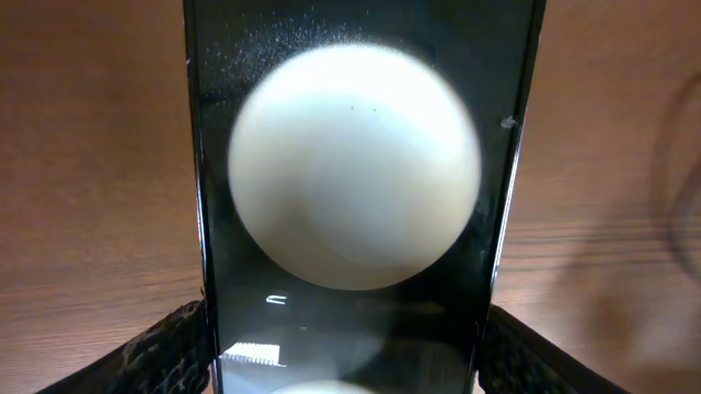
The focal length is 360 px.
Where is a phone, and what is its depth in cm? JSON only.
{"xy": [383, 339], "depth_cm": 9.3}
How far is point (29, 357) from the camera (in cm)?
24.7
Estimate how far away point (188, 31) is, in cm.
7.4
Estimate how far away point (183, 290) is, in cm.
25.4
